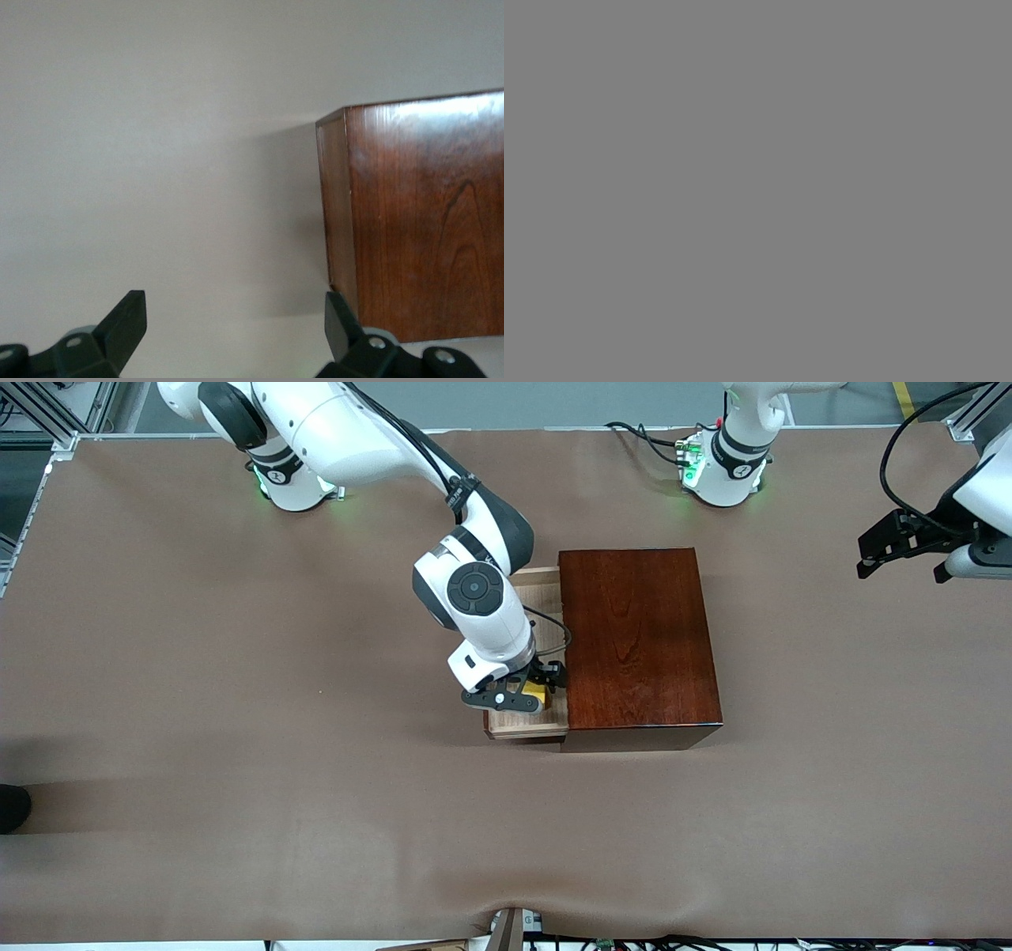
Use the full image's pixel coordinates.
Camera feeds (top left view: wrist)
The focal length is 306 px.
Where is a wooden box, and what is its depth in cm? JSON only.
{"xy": [417, 212], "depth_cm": 41.1}
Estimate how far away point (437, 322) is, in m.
0.430
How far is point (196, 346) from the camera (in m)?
0.675
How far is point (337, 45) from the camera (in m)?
0.587
